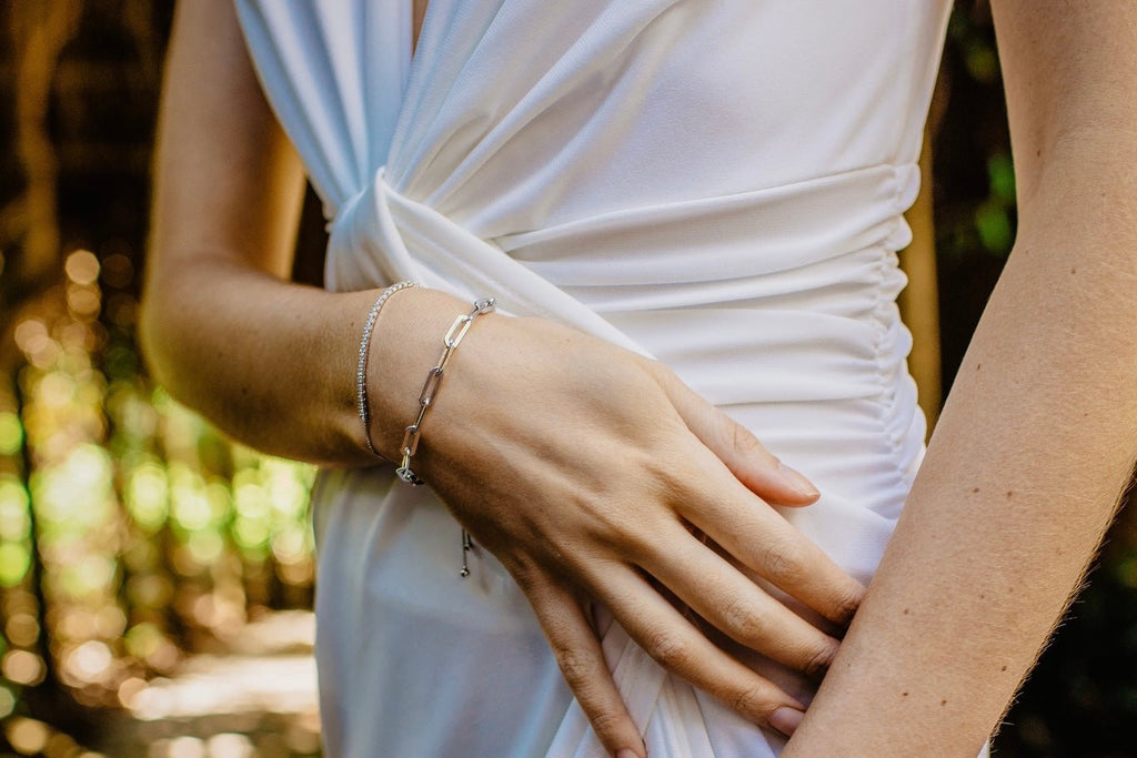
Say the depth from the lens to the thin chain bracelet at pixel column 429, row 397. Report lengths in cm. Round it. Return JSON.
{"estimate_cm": 48}
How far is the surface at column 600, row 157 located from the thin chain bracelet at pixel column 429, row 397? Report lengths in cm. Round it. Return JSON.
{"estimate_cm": 10}
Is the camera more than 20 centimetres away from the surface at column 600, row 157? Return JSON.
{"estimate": true}
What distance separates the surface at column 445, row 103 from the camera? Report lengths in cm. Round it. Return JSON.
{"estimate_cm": 51}
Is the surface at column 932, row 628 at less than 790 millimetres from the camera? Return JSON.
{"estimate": true}
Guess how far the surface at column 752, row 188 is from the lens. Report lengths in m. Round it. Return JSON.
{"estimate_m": 0.49}
